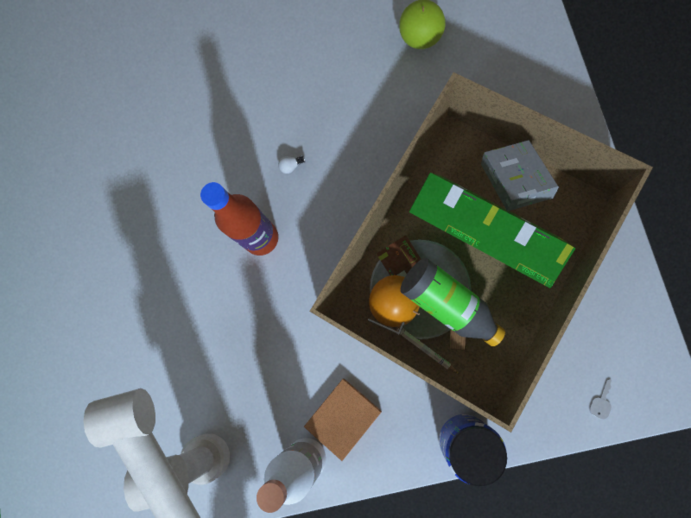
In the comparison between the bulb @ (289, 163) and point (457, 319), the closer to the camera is point (457, 319).
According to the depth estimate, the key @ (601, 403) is 76.1 centimetres from the camera.
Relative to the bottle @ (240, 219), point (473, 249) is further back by 12.3 centimetres.
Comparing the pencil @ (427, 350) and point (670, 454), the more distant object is point (670, 454).
